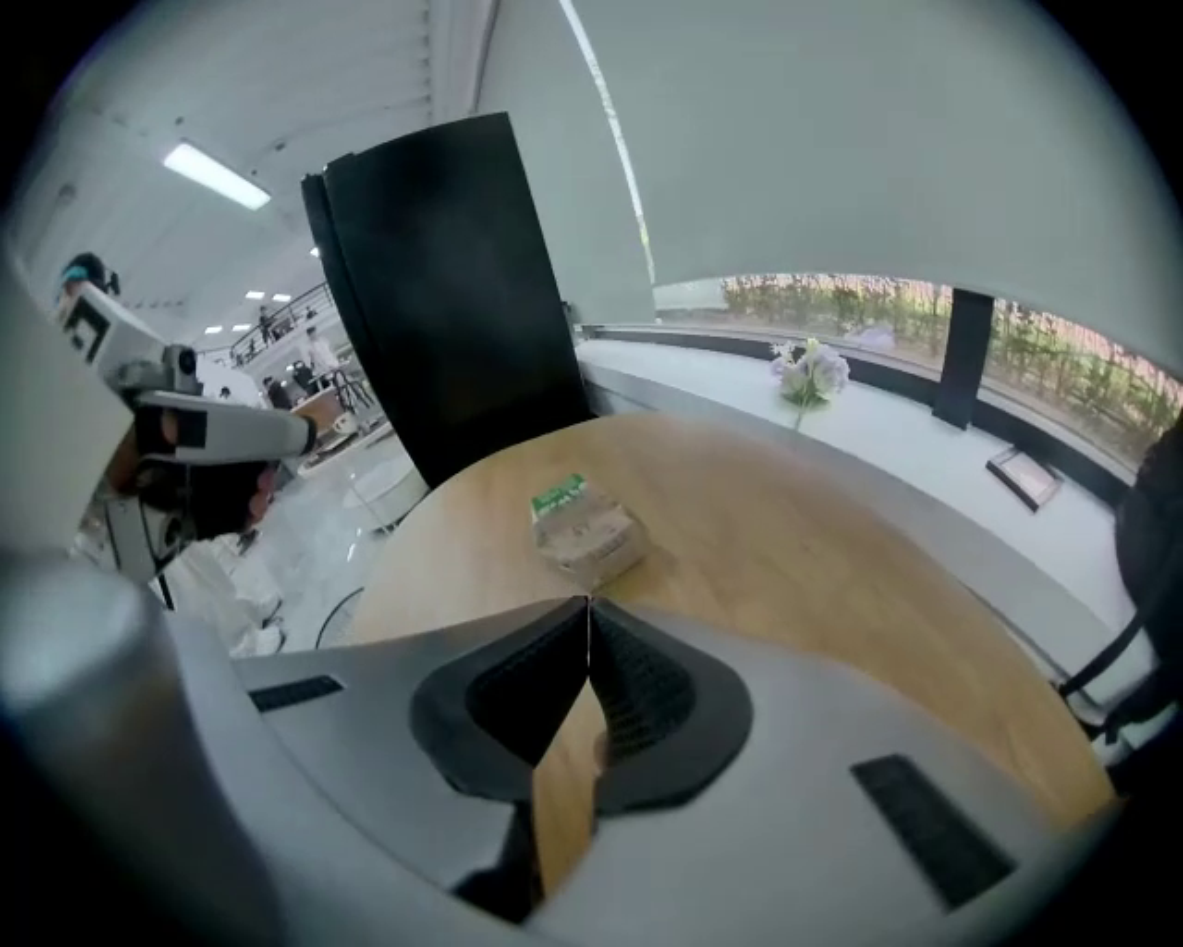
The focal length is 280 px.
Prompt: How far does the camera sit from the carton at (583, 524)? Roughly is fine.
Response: 9 in.

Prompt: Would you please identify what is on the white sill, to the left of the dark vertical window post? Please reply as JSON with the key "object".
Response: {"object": "flowers"}

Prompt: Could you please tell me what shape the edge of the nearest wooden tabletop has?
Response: Curved and rounded

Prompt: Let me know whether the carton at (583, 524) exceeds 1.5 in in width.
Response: Yes.

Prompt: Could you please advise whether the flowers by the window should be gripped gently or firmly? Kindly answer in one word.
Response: Gently

